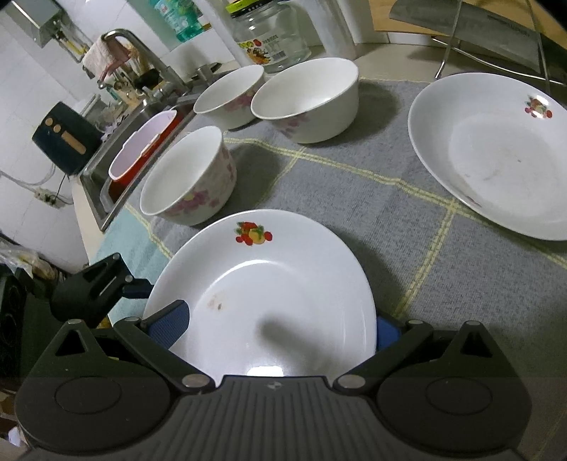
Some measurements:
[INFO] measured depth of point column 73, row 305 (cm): 18
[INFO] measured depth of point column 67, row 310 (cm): 17
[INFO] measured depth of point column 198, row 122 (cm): 41
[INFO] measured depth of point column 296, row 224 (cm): 18
